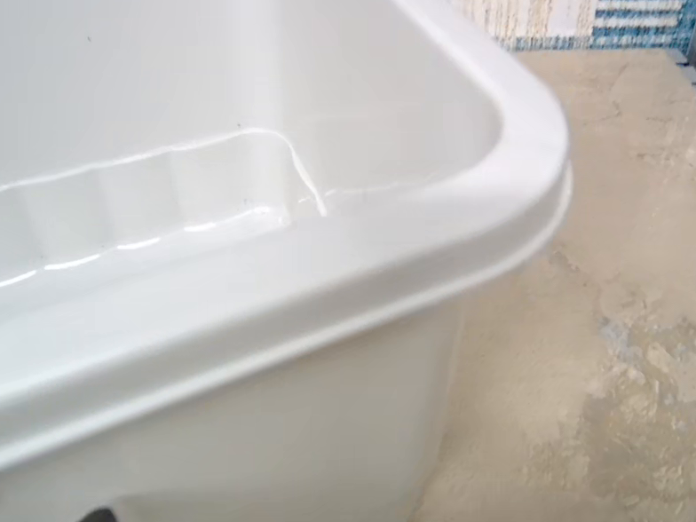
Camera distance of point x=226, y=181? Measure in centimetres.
29.6 centimetres.
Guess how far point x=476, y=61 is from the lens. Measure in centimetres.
14.2 centimetres.
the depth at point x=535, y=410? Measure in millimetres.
231 millimetres.
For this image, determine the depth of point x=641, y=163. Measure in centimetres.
33.2 centimetres.
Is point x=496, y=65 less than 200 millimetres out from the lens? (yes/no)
Yes.
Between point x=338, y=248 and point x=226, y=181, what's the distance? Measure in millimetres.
203 millimetres.
